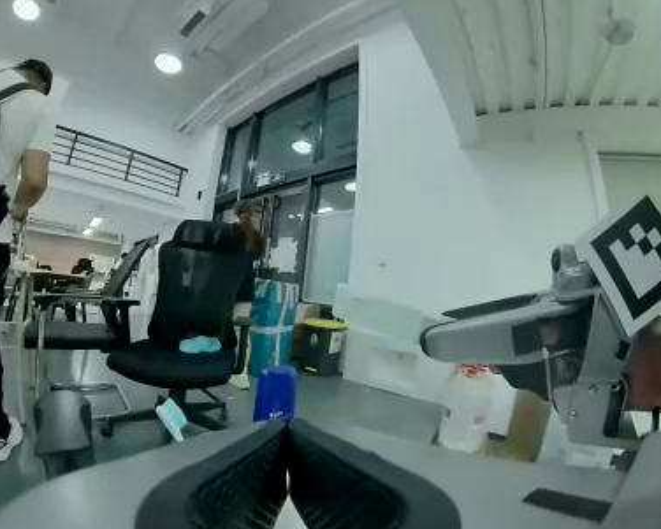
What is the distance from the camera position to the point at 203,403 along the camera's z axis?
1114 millimetres

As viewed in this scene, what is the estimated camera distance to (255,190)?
4.297m

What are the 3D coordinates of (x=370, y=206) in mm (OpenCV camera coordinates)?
(431, -626, 2882)

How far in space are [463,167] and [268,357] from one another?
8.233ft

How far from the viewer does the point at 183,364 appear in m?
0.850

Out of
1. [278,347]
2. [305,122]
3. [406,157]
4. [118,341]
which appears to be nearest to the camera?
[118,341]

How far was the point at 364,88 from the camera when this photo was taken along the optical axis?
10.444 feet

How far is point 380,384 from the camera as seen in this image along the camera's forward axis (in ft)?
7.647

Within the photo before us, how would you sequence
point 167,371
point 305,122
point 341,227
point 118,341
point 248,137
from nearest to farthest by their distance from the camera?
point 167,371 → point 118,341 → point 341,227 → point 305,122 → point 248,137

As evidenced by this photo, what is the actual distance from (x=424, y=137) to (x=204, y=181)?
4.056 metres

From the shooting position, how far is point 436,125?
2.611 metres

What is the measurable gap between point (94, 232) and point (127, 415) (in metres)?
5.659

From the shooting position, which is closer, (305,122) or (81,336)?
(81,336)

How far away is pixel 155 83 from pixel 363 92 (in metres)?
4.195

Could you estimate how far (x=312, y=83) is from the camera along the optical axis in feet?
13.492

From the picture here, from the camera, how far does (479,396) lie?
141.5cm

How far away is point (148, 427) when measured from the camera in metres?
0.922

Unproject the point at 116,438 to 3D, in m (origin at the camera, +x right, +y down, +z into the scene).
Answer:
(-0.899, 0.751, 0.765)

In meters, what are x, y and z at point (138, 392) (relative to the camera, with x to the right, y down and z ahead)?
(-1.185, 0.800, 1.263)

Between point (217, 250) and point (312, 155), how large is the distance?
9.667ft

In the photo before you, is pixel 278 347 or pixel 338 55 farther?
pixel 338 55

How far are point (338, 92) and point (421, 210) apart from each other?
104.58 inches

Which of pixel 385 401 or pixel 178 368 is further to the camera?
pixel 385 401
